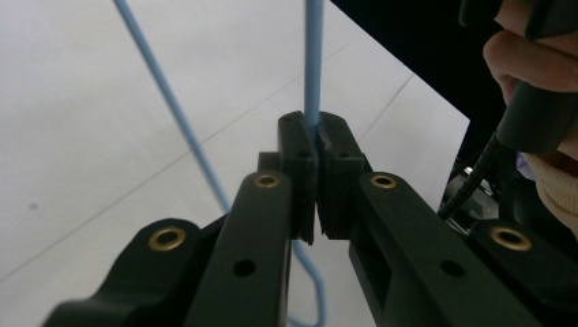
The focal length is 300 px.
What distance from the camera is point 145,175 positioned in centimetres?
19.6

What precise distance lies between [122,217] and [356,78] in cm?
29.4

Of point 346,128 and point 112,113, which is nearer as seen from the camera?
point 346,128

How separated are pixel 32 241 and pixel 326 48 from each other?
337 mm

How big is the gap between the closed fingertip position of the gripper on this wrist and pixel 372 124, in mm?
242

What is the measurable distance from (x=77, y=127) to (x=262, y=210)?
0.185 m

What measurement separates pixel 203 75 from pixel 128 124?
8.2 centimetres

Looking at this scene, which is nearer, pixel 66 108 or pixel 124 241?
pixel 124 241

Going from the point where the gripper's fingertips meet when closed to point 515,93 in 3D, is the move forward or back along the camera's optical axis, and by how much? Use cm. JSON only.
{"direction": "forward", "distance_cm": 1.8}

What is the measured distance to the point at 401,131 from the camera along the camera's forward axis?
1.135 feet

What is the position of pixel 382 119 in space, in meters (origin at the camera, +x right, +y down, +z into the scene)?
(0.108, -0.052, 0.342)

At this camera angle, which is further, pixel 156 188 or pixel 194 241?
pixel 156 188

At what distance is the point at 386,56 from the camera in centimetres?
42.1

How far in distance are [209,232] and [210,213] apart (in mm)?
136

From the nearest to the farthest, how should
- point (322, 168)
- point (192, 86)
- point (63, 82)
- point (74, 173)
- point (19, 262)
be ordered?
point (322, 168) → point (19, 262) → point (74, 173) → point (63, 82) → point (192, 86)

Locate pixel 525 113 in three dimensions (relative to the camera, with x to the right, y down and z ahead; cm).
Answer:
(9.9, -2.1, 12.3)

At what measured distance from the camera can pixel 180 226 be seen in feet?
0.218

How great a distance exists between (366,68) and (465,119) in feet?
0.555

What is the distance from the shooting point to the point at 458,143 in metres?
0.384

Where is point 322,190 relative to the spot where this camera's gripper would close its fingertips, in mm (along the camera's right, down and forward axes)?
(6, 13, -12)

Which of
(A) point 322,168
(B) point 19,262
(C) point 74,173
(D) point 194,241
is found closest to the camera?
(D) point 194,241

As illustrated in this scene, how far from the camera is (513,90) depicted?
12.9cm

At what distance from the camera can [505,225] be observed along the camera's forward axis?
0.067 metres

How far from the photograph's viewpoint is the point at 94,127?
0.649 feet

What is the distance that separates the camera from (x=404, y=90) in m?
0.394

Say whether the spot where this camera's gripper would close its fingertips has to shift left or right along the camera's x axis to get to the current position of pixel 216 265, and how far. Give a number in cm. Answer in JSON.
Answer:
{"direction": "left", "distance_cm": 1.8}

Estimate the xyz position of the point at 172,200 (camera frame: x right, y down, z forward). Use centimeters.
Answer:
(-7.7, 2.5, 19.6)
